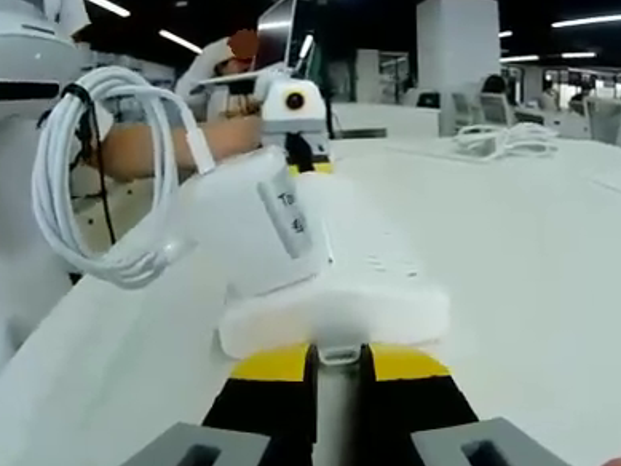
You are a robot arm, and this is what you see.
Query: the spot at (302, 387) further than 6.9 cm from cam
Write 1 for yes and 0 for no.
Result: 1
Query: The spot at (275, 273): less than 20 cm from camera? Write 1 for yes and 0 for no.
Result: 1
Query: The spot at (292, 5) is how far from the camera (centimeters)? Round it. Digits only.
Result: 79
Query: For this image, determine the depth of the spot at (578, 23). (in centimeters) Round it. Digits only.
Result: 322
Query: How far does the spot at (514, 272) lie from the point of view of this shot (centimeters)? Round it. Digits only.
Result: 19
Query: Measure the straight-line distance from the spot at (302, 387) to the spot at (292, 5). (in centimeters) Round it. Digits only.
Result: 97
